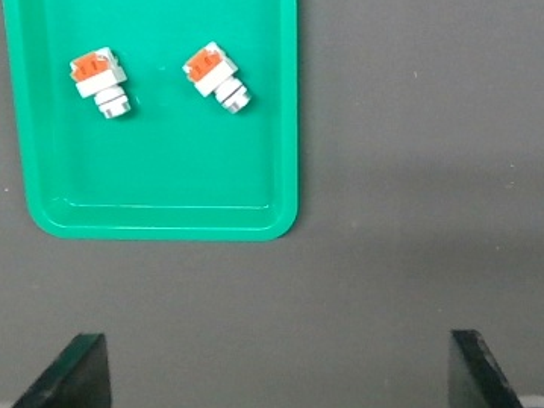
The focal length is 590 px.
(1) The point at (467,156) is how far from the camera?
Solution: The point at (467,156) sits about 561 mm away.
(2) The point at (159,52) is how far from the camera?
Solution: The point at (159,52) sits about 558 mm away.
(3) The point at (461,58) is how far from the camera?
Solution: The point at (461,58) sits about 531 mm away.
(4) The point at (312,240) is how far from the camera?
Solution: The point at (312,240) sits about 605 mm away.
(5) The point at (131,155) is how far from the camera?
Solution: The point at (131,155) sits about 594 mm away.
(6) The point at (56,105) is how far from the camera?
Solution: The point at (56,105) sits about 585 mm away.
